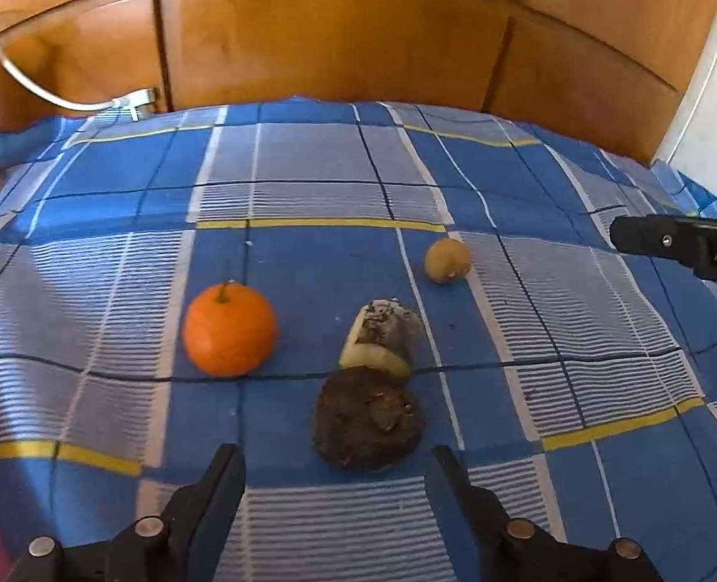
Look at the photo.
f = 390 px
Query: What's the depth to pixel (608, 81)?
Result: The camera is 417 mm from pixel (608, 81).
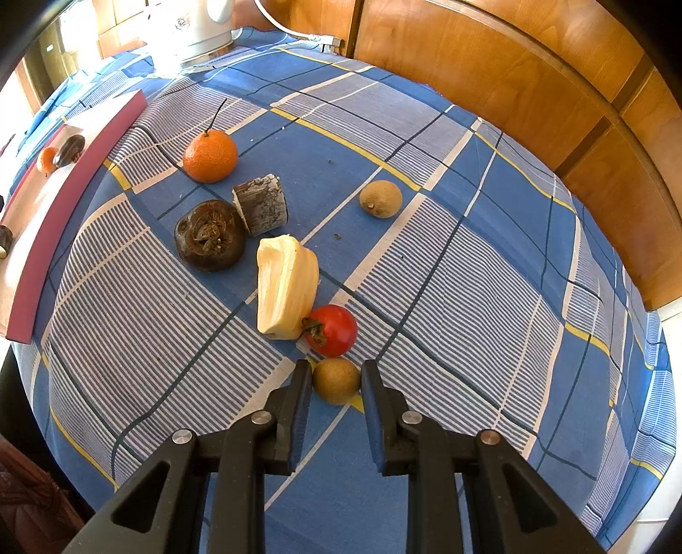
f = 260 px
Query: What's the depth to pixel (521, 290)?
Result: The camera is 172 mm from pixel (521, 290).
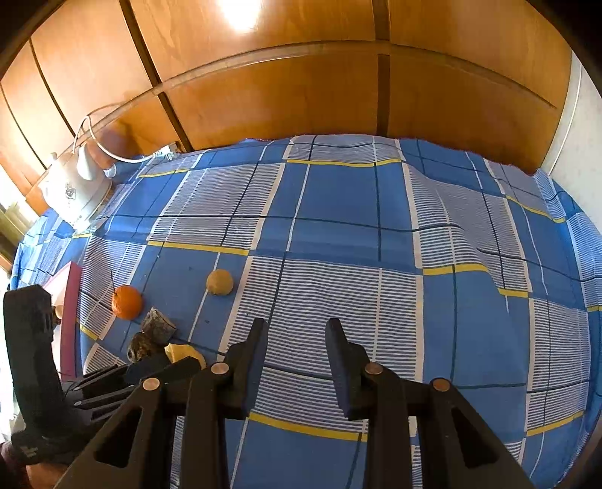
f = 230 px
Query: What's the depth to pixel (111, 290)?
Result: The camera is 250 mm from pixel (111, 290).
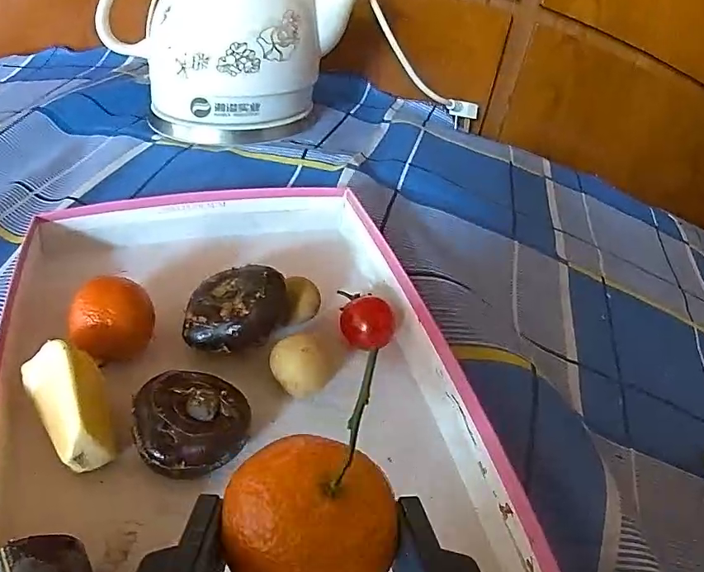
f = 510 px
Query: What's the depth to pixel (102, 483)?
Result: The camera is 165 mm from pixel (102, 483).
